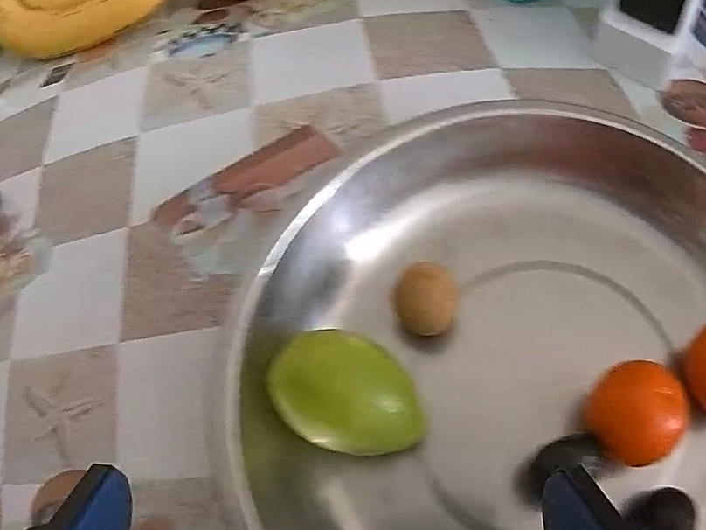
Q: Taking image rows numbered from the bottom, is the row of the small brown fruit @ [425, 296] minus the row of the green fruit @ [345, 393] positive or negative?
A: Positive.
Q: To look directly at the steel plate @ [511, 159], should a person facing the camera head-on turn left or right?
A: Left.
